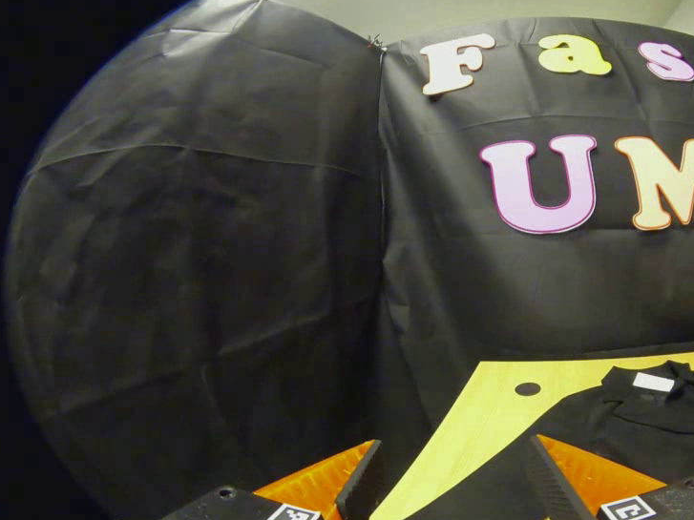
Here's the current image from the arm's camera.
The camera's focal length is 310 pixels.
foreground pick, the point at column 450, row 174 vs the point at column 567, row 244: point at column 567, row 244
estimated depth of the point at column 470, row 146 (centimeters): 77.3
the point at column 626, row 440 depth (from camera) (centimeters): 19.3
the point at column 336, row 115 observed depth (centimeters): 77.9
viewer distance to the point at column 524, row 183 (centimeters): 66.4
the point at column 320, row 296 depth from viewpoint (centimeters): 64.7
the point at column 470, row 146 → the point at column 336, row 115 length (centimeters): 39.7
